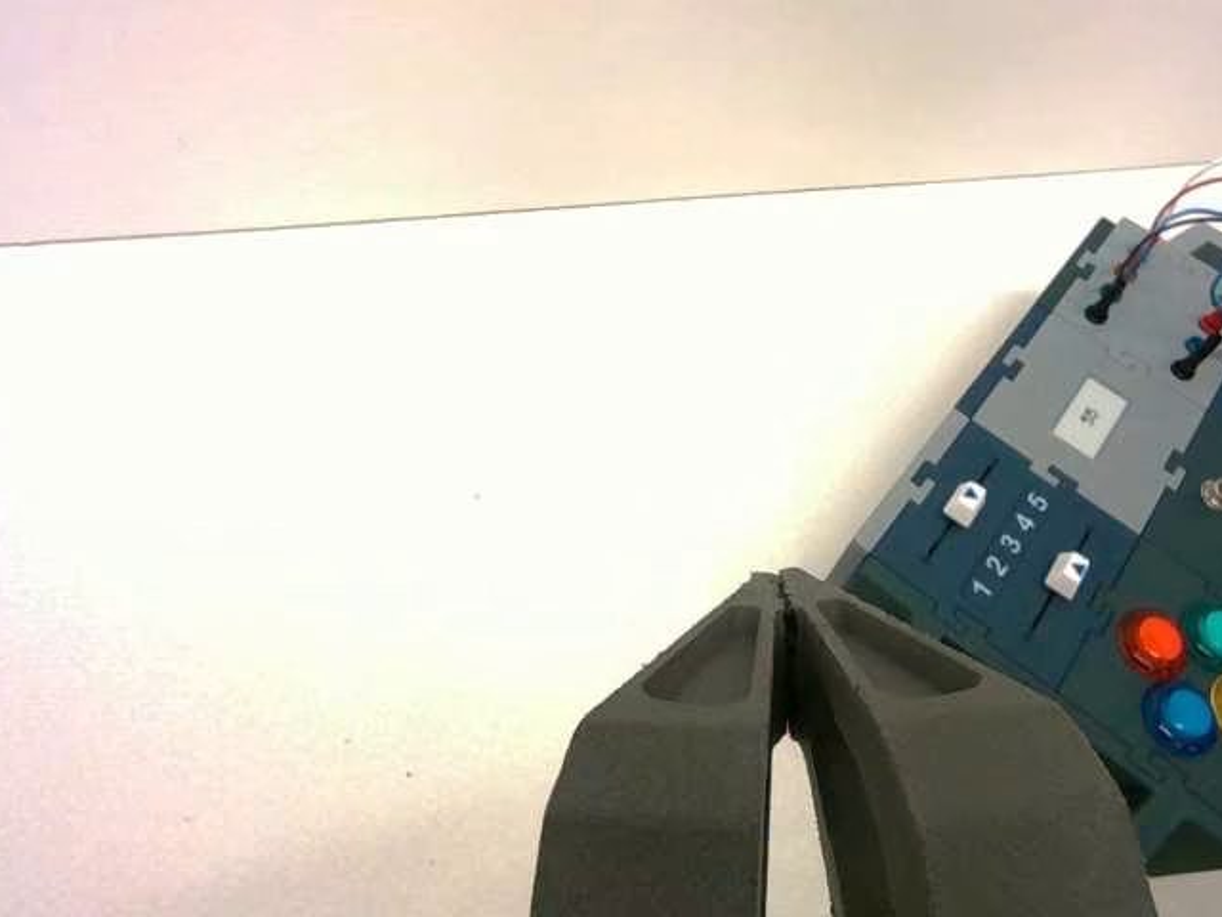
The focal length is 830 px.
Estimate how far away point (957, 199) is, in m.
0.64
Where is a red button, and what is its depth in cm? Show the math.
Location: (1152, 635)
Edges: (1152, 610), (1152, 679)
Size in the image = 679 - 610 = 69 px
Real size ≈ 3.1 cm
Distance = focal length · real size / size in the image = 830 · 3.1 / 69 = 37.3 cm
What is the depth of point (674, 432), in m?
0.50
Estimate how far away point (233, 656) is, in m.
0.41
